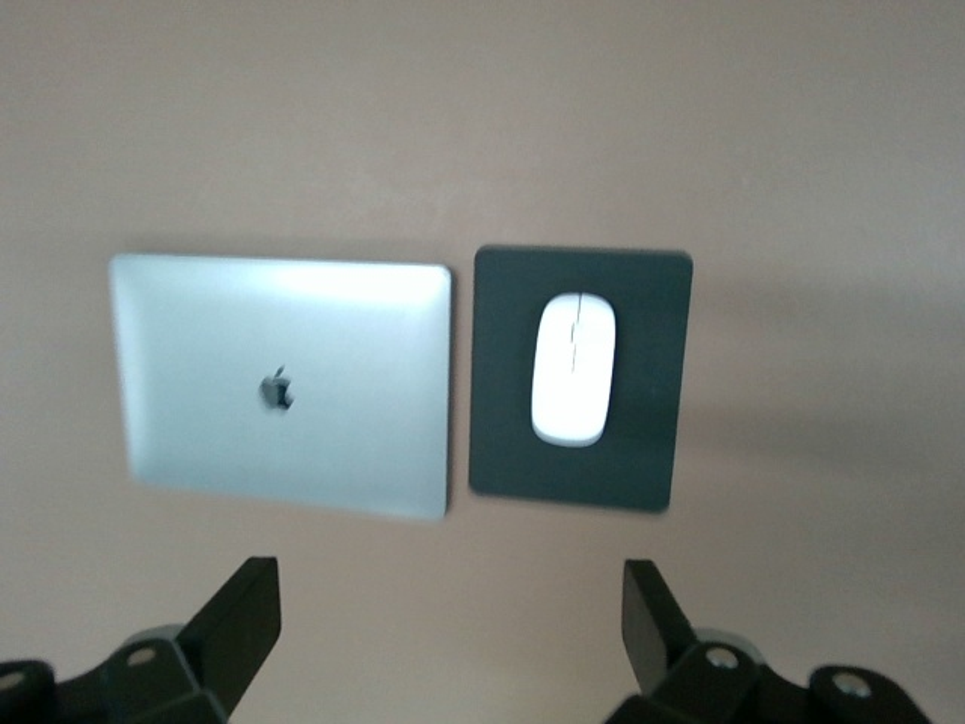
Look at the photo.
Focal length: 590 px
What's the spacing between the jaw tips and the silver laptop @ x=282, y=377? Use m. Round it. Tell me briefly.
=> Distance is 0.37m.
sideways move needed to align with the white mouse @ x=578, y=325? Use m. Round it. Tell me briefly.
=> Estimate: 0.08m to the right.
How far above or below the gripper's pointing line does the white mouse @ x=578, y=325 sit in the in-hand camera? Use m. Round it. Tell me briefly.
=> Target offset 0.07m up.
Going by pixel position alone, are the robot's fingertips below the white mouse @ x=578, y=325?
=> Yes.
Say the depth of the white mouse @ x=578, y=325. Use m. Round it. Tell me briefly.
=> That's 0.44m.
